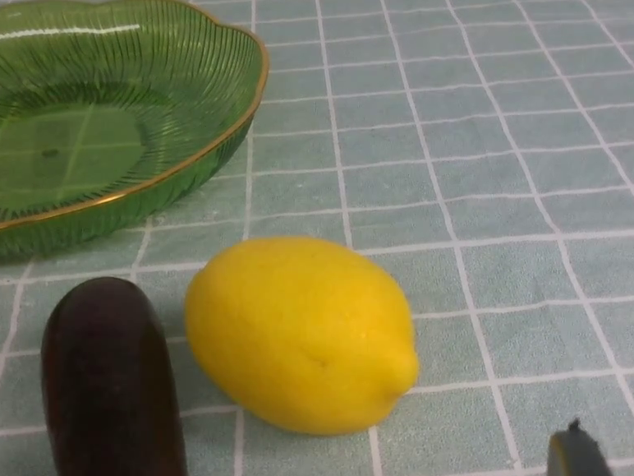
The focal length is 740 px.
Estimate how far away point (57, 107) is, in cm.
45.4
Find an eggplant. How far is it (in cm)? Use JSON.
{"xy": [107, 381], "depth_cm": 22.3}
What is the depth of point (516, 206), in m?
0.37
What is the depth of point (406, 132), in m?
0.42
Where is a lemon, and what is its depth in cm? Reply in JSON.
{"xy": [297, 307], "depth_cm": 23.7}
